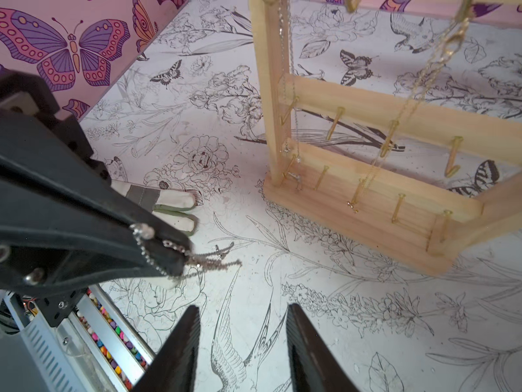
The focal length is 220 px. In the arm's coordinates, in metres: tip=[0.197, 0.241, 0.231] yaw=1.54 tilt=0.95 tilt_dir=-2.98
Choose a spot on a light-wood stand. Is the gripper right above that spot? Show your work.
Light-wood stand: at (422, 238)
Going straight down, the gripper lands at: (285, 312)
Error right in the picture ≈ 0.175 m
Error up in the picture ≈ 0.079 m
Picture right, in the arm's axes = (cos(yaw), sin(yaw)) = (cos(1.54), sin(1.54)) = (0.031, 1.000)
Picture up, in the arm's axes = (-sin(yaw), cos(yaw)) = (-1.000, 0.031)
Move = error right × picture right + error up × picture up = 0.175 × (0.031, 1.000) + 0.079 × (-1.000, 0.031) = (-0.074, 0.177) m
Goal = tip + move = (0.197, 0.241) + (-0.074, 0.177) = (0.123, 0.418) m
Distance to move = √((-0.074)² + 0.177²) = 0.192 m
Lined up (within 0.02 m)? 0.192 ≥ 0.02, so no
